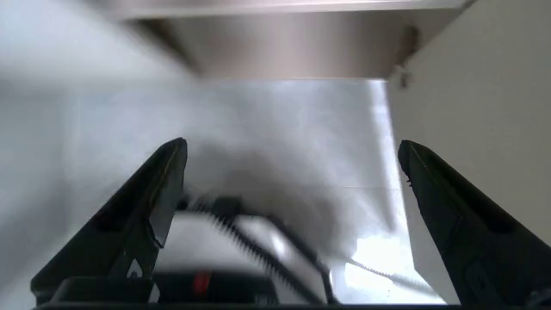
> From the camera, how far is pixel 188,245? Tell me briefly.
The depth of pixel 188,245 is 19.6 inches.
> Estimate depth: pixel 89,106. Tell me briefly.
Relative to the camera, pixel 89,106 sits at a depth of 29.4 inches.
> Next: pixel 201,176 or pixel 311,269, which is closer to the camera? Tell me briefly.
Of the two, pixel 201,176 and pixel 311,269, the one nearest the camera is pixel 311,269.
